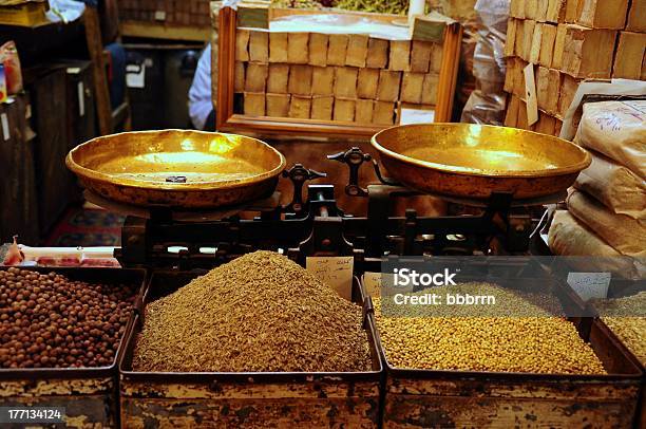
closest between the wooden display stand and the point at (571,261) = point at (571,261)
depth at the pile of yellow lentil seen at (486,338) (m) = 1.4
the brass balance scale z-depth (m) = 1.4
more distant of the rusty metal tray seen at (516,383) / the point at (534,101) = point at (534,101)
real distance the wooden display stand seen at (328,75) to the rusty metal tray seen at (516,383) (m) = 1.2
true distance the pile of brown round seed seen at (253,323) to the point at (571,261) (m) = 0.6
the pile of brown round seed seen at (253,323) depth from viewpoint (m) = 1.3
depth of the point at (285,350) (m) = 1.3
